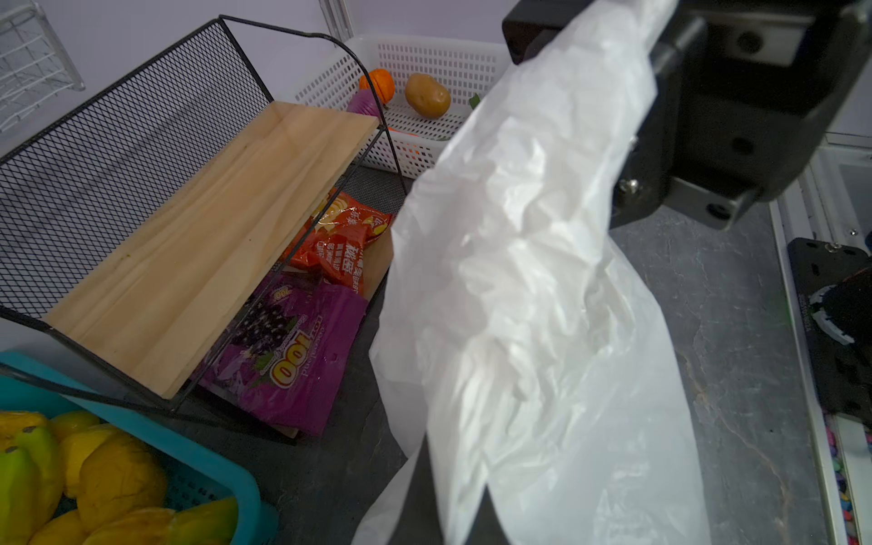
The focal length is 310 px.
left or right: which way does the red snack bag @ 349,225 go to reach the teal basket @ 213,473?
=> left
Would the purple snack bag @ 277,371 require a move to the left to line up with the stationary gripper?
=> no
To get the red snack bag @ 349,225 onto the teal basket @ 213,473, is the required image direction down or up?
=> down
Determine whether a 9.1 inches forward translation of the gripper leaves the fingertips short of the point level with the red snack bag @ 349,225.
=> yes
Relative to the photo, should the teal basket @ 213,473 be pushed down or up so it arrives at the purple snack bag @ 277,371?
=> up
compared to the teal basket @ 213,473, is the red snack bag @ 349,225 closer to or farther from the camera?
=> farther
